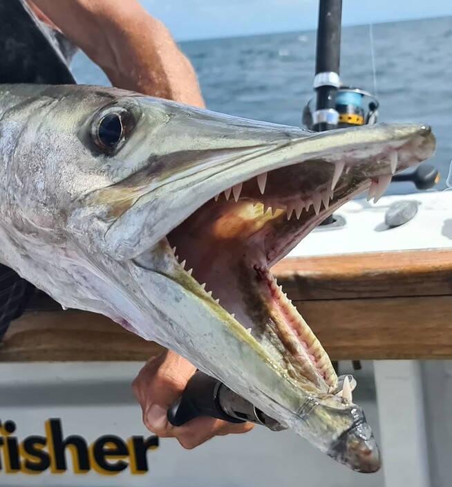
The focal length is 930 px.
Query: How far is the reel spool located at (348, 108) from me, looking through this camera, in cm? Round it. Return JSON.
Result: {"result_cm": 102}
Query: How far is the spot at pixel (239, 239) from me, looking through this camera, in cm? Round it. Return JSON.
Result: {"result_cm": 53}
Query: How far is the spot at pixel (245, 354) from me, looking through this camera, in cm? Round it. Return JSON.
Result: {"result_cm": 45}
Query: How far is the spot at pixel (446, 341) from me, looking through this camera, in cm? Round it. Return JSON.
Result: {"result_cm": 63}
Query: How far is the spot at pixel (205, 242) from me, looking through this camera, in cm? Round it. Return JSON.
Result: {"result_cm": 52}
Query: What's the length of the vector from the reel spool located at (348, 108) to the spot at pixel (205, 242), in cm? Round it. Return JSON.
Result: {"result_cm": 54}
